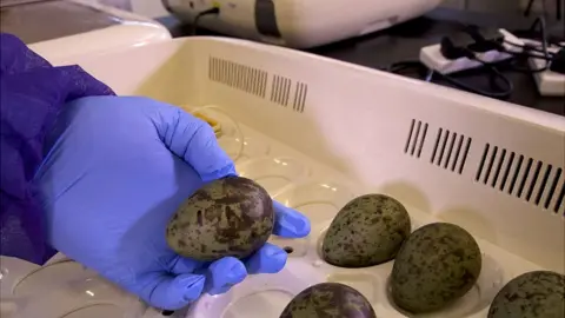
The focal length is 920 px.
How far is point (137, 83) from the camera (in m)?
0.783
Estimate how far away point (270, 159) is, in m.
0.717
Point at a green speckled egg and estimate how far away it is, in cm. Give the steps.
Pixel: (223, 220)
Endpoints: (167, 240), (272, 201)
Size in the image = sqrt((272 - 167)**2 + (240 - 201)**2) = 112 px
Physical size ~ 6.5 cm
Distance = focal length * physical size / size in the image = 920 * 6.5 / 112 = 53.4 cm
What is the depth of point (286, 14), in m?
0.824
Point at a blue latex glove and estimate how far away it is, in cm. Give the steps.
Pixel: (139, 198)
Endpoints: (54, 127), (240, 280)
Size in the image = sqrt((240 - 54)**2 + (280 - 127)**2) = 241 px
Physical size ~ 14.6 cm
Distance = focal length * physical size / size in the image = 920 * 14.6 / 241 = 55.7 cm
